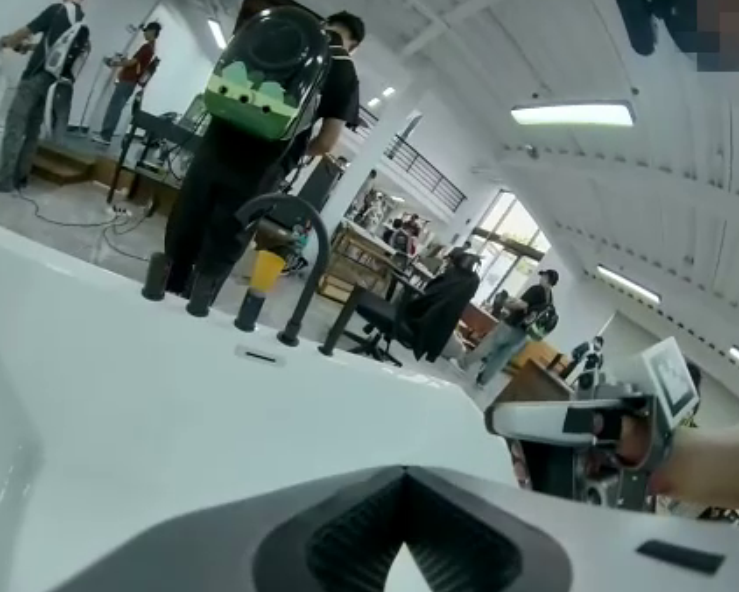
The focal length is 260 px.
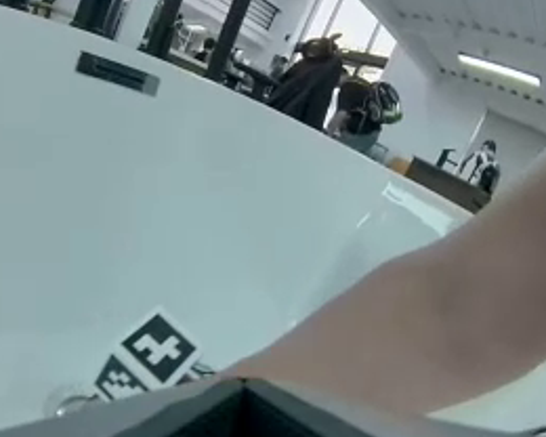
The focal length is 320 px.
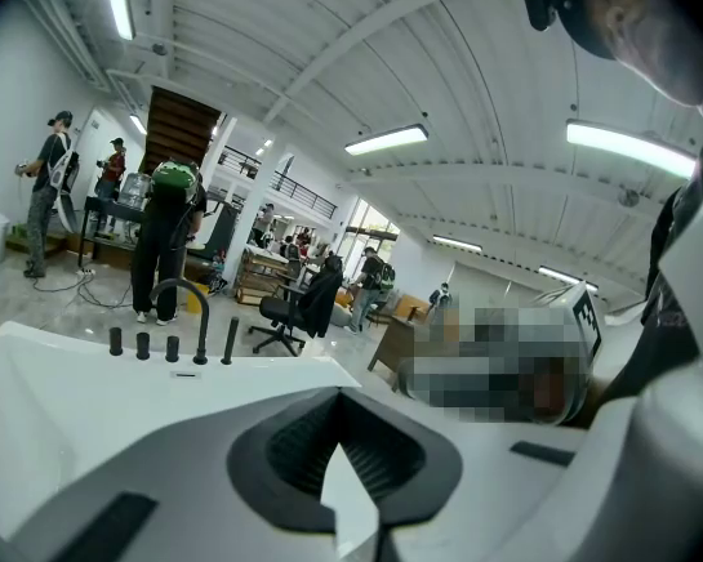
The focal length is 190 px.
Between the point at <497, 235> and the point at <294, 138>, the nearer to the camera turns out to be the point at <294, 138>.
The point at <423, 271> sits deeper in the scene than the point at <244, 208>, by 2.48 m.
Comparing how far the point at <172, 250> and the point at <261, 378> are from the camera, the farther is the point at <172, 250>.
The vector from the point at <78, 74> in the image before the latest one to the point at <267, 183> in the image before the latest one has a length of 0.33 m.
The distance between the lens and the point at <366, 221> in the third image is 4.83 m.
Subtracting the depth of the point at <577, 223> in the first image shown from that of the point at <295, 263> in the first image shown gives -0.69 m.
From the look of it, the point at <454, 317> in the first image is 1.59 m from the camera.
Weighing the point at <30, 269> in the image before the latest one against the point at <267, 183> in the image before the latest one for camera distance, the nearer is the point at <30, 269> in the image before the latest one.
